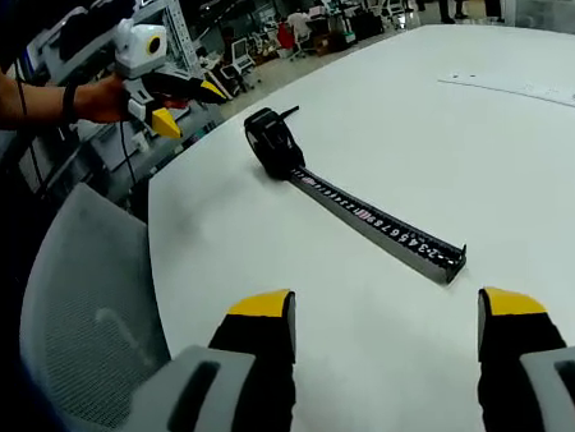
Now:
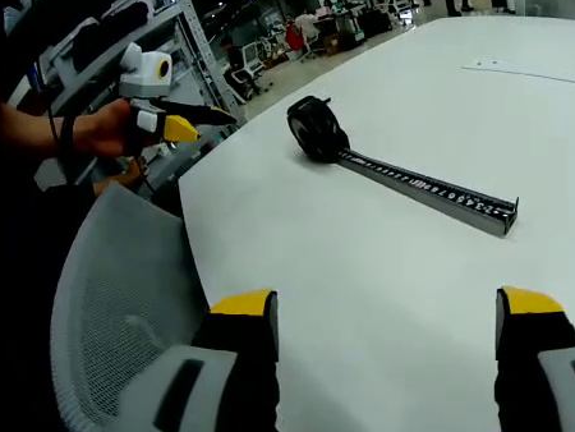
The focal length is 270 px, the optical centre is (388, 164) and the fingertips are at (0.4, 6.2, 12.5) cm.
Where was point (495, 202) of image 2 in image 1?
[440, 245]
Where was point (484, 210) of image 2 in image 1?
[428, 253]
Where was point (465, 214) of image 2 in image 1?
[407, 255]
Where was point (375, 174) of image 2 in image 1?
[323, 197]
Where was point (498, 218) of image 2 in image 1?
[441, 265]
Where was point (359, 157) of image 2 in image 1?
[311, 177]
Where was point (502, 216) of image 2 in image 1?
[446, 263]
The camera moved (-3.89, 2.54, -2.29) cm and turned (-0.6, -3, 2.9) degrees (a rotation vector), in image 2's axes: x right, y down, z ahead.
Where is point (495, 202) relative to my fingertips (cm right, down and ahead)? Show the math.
In image 1: (440, 245)
Lens distortion: small
Without the rotation = (440, 245) rotated by (0.6, 3, -2.9) degrees = (459, 240)
Disparity in y = 240 − 202 = 38 px
Pixels from centre = 240 − 164 = 76 px
Depth = (focal length × move down − pixels from centre × move ahead) / disparity = (270 × 2.54 − 76 × (-2.29)) / 38 = (685.8 − (-174.04)) / 38 = 859.84 / 38 = 22.6 cm
Right of the camera ≈ 9.5 cm
Down from the camera ≈ 3.4 cm
From the fingertips = (right, down, depth) − fingertips = (9.5, 3.4, 22.6) − (0.4, 6.2, 12.5) = (9.1, -2.8, 10.1) cm
If I closed now, would that point be between the fingertips? no
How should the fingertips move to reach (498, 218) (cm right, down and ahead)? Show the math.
In image 1: (441, 265)
Lens distortion: small
Without the rotation = (441, 265) rotated by (0.6, 3, -2.9) degrees = (461, 260)
Disparity in y = 260 − 218 = 42 px
Pixels from centre = 260 − 164 = 96 px
Depth = (focal length × move down − pixels from centre × move ahead) / disparity = (270 × 2.54 − 96 × (-2.29)) / 42 = (685.8 − (-219.84)) / 42 = 905.64 / 42 = 21.6 cm
Right of the camera ≈ 9.5 cm
Down from the camera ≈ 4.6 cm
From the fingertips = (right, down, depth) − fingertips = (9.5, 4.6, 21.6) − (0.4, 6.2, 12.5) = (9.1, -1.6, 9.1) cm
If I closed now, would that point be between the fingertips? no
